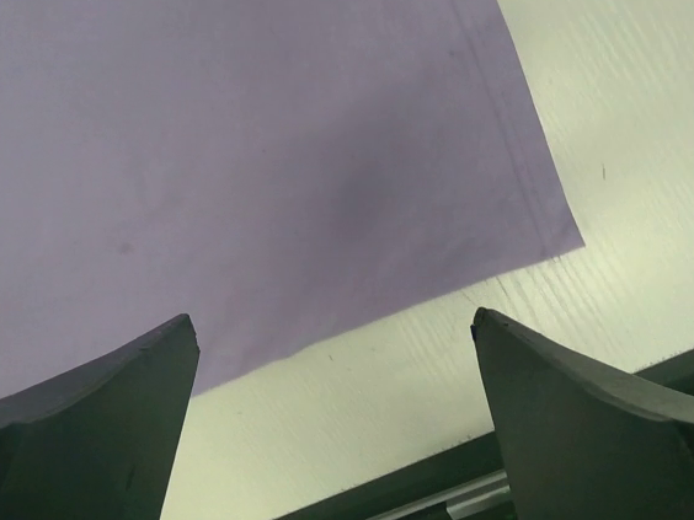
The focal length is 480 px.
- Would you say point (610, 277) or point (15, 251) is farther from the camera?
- Point (15, 251) is further.
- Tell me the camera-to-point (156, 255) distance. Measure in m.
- Approximately 0.323 meters.
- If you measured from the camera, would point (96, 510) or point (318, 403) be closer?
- Closer: point (96, 510)
